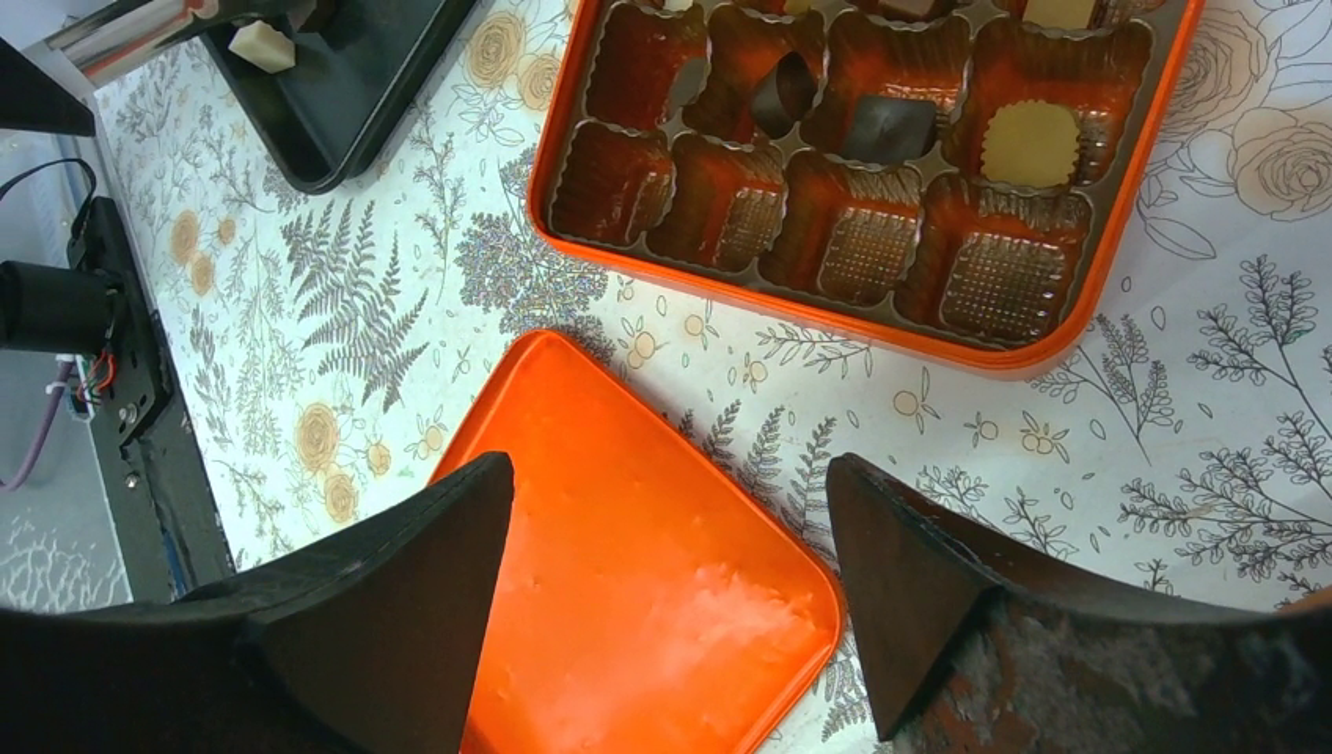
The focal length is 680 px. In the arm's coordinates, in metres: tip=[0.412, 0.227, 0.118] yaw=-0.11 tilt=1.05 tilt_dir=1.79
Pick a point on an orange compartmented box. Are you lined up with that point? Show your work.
Orange compartmented box: pixel (858, 165)
Spot straight below the gripper: (820, 459)
Error right in the picture ≈ 0.026 m
Error up in the picture ≈ 0.089 m
Picture right, in the arm's axes = (cos(yaw), sin(yaw)) = (cos(-0.11), sin(-0.11)) = (0.994, -0.110)
Picture up, in the arm's axes = (-sin(yaw), cos(yaw)) = (0.110, 0.994)
Move = error right · picture right + error up · picture up = 0.026 · (0.994, -0.110) + 0.089 · (0.110, 0.994) = (0.036, 0.086) m
New position = tip + move = (0.412, 0.227) + (0.036, 0.086) = (0.448, 0.313) m
Length of the move = √(0.036² + 0.086²) = 0.093 m
Lined up (within 0.02 m)? 0.093 ≥ 0.02, so no
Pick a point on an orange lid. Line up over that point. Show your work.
Orange lid: pixel (663, 632)
Spot straight below the gripper: (820, 459)
Error right in the picture ≈ -0.065 m
Error up in the picture ≈ -0.070 m
Picture right, in the arm's axes = (cos(yaw), sin(yaw)) = (cos(-0.11), sin(-0.11)) = (0.994, -0.110)
Picture up, in the arm's axes = (-sin(yaw), cos(yaw)) = (0.110, 0.994)
Move = error right · picture right + error up · picture up = -0.065 · (0.994, -0.110) + (-0.070) · (0.110, 0.994) = (-0.072, -0.062) m
New position = tip + move = (0.412, 0.227) + (-0.072, -0.062) = (0.340, 0.165) m
Length of the move = √((-0.072)² + (-0.062)²) = 0.095 m
Already lined up (within 0.02 m)? 0.095 ≥ 0.02, so no
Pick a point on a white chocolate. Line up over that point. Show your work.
White chocolate: pixel (261, 46)
Spot straight below the gripper: (820, 459)
Error right in the picture ≈ -0.333 m
Error up in the picture ≈ 0.247 m
Picture right, in the arm's axes = (cos(yaw), sin(yaw)) = (cos(-0.11), sin(-0.11)) = (0.994, -0.110)
Picture up, in the arm's axes = (-sin(yaw), cos(yaw)) = (0.110, 0.994)
Move = error right · picture right + error up · picture up = -0.333 · (0.994, -0.110) + 0.247 · (0.110, 0.994) = (-0.304, 0.282) m
New position = tip + move = (0.412, 0.227) + (-0.304, 0.282) = (0.108, 0.509) m
Length of the move = √((-0.304)² + 0.282²) = 0.415 m
Already lined up (within 0.02 m)? 0.415 ≥ 0.02, so no
